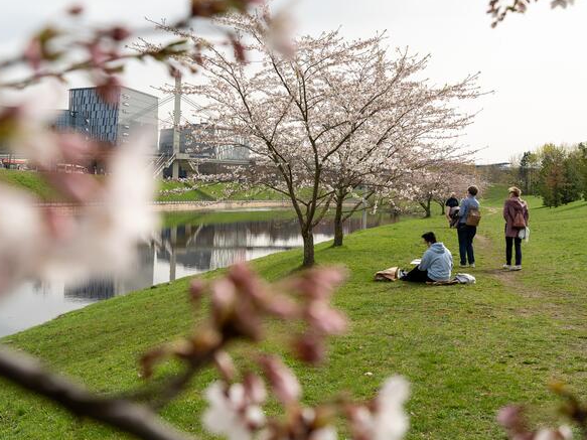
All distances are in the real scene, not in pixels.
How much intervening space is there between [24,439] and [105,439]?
1.22 m

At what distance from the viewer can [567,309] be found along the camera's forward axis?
29.4 ft

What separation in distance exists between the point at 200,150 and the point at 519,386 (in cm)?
1317

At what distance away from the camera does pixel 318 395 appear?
5.97 meters

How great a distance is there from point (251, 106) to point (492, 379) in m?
10.2

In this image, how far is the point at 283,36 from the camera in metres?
1.28

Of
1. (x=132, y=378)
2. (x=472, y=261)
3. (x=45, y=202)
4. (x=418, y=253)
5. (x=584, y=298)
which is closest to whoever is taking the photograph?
(x=45, y=202)

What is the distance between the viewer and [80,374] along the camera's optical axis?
330 inches

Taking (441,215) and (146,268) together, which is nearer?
(146,268)

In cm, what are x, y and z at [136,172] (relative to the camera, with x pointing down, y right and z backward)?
(-4, -13, -47)

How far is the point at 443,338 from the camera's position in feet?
24.3

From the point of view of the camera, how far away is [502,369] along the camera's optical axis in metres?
6.19

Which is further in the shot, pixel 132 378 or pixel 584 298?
pixel 584 298

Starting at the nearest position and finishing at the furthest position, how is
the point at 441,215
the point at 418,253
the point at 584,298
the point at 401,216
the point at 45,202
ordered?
the point at 45,202
the point at 584,298
the point at 418,253
the point at 441,215
the point at 401,216

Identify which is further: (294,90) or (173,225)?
(173,225)

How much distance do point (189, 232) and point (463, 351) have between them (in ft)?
104

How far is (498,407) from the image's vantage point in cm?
527

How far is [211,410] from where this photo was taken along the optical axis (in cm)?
86

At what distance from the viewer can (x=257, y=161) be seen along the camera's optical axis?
1707 cm

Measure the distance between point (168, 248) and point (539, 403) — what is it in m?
25.3

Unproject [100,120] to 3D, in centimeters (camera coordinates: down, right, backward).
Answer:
(-62, -121, -360)

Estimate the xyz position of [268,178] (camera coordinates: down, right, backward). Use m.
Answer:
(-1.17, -0.71, -16.18)

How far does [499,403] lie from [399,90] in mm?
11611
